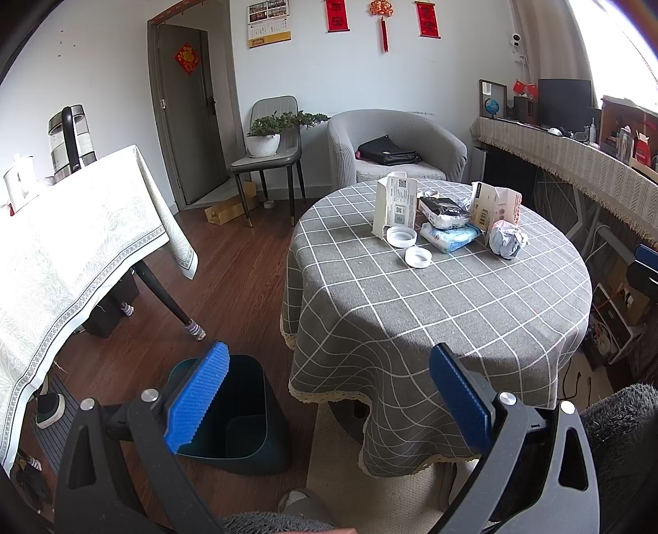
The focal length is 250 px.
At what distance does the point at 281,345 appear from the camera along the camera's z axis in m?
0.838

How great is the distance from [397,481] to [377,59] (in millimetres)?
2101

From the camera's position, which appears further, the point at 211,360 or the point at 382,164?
the point at 382,164

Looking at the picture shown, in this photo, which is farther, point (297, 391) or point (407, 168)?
point (407, 168)

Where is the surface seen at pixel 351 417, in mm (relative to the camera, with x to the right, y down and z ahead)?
(54, 324, 497)

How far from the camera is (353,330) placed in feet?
0.785

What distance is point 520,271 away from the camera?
0.250m

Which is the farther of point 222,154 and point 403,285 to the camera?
point 222,154

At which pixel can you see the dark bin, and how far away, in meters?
[238, 415], 0.617 meters

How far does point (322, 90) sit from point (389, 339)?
178.1 centimetres

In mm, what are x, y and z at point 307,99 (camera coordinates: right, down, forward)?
(-137, -1207, 1463)

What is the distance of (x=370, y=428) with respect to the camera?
0.302 metres

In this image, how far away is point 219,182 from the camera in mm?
2645

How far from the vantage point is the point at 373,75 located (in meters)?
1.301

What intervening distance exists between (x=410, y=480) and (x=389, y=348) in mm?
517

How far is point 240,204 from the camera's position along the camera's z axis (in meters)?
1.762

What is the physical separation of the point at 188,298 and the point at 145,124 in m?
1.713

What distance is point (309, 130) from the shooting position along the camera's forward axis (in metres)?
1.561
